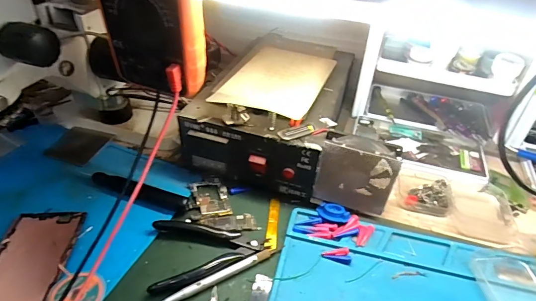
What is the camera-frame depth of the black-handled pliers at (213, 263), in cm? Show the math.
Opposite edges: (147, 291), (267, 240)
Real size parallel to the image plane ≈ 13.1 cm
Apparent size = √((267 − 147)² + (291 − 240)²) = 130 px
Focal length ≈ 360 px
Depth = focal length × real size ÷ apparent size = 360 × 13.1 ÷ 130 = 36.3 cm
